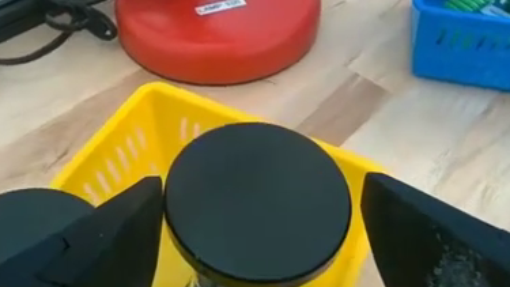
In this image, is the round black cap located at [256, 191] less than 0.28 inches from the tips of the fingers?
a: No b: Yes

a

